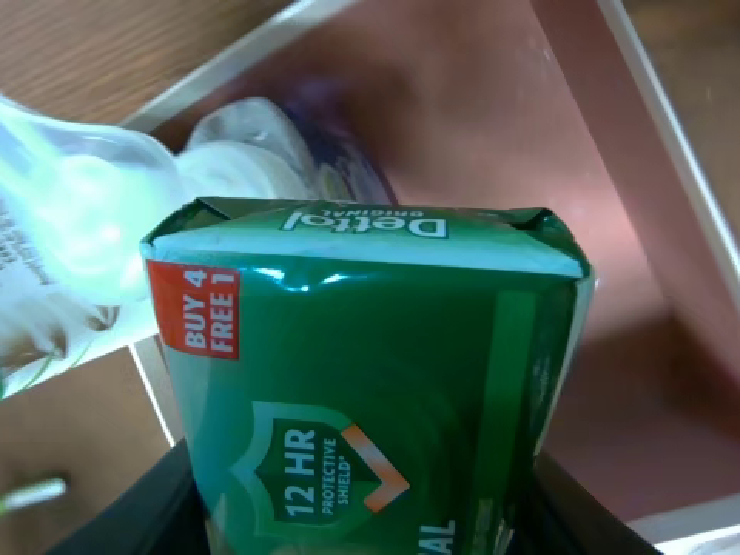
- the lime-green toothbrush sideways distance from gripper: 21.2 centimeters left.
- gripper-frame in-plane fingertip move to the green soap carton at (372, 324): 0.1 centimeters right, 4.3 centimeters up.
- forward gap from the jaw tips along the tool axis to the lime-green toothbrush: 16.1 centimeters.
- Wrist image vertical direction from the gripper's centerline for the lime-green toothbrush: Down.
